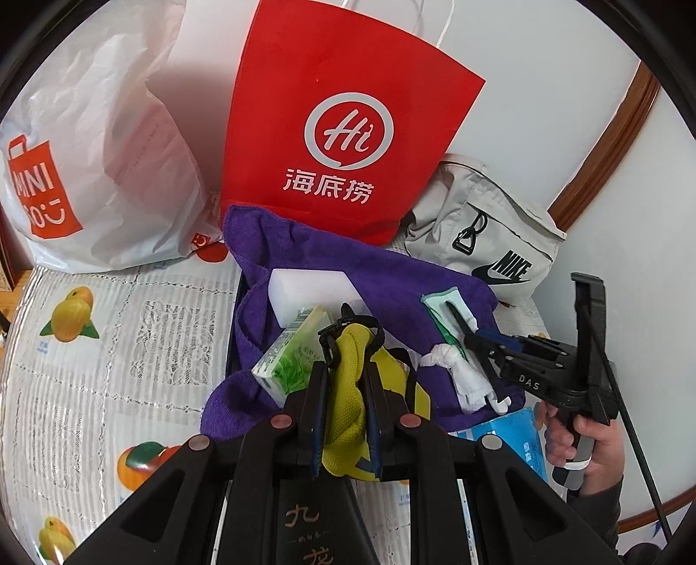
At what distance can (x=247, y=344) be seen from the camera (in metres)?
0.200

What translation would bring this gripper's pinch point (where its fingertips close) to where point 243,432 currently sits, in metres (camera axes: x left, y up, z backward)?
(0.066, -0.052, -0.023)

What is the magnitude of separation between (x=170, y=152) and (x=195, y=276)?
0.430 feet

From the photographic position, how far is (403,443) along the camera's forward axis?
0.069 meters

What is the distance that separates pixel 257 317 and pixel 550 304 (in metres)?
0.720

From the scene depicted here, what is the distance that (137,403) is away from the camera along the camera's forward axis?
0.161m

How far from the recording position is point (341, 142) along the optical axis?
0.730ft

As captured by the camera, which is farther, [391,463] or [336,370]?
[336,370]

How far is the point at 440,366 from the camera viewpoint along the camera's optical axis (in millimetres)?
290

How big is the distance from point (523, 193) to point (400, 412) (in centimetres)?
61.5

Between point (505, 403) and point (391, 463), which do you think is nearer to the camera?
point (391, 463)

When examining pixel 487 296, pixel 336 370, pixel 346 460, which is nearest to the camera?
pixel 346 460

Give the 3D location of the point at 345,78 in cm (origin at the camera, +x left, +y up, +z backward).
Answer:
(-0.1, 18.9, -16.7)

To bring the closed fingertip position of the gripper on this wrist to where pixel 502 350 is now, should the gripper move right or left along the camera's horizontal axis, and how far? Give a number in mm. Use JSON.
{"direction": "right", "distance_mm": 148}

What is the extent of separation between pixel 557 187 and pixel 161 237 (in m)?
0.784

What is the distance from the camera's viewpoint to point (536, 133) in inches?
13.16

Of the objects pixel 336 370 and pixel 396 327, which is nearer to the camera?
pixel 336 370

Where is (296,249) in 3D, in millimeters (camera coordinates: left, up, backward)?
(53, 58, -291)

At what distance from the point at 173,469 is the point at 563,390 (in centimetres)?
23.7

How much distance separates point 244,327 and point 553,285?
737 mm

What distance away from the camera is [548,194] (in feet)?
1.568

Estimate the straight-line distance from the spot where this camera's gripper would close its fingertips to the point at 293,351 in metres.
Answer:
0.066

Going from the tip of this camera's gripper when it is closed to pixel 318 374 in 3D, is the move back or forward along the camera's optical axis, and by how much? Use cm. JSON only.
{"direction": "back", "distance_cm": 2.7}

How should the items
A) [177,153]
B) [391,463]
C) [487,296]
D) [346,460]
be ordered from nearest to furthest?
[391,463], [346,460], [177,153], [487,296]

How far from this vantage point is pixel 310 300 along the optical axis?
0.763 feet

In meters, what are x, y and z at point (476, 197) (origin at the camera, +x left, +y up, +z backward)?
(-0.178, 0.141, -0.308)

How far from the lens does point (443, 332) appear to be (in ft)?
1.061
